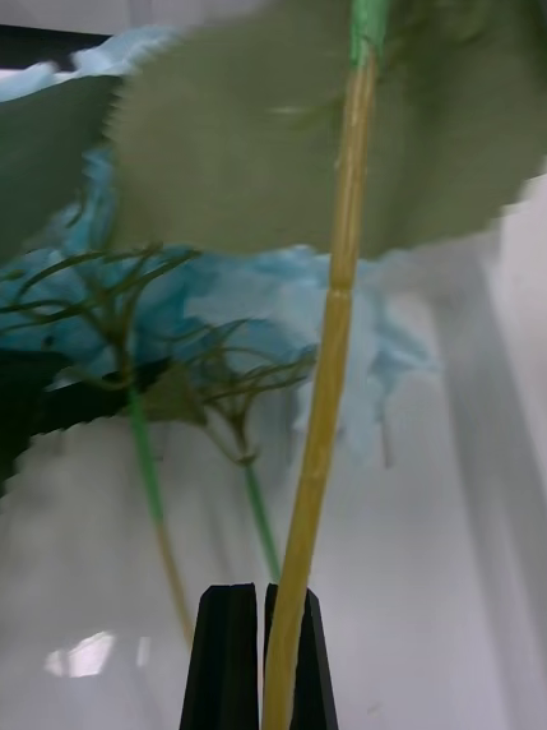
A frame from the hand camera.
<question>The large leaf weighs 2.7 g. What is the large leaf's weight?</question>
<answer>2.7 g</answer>
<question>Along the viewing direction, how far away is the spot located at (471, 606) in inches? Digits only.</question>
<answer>8.5</answer>
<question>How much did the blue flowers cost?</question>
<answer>The photo can't show what the blue flowers cost.</answer>
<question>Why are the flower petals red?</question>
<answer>The flower petals aren't red; they're light blue.</answer>
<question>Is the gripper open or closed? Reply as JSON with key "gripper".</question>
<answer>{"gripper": "closed"}</answer>
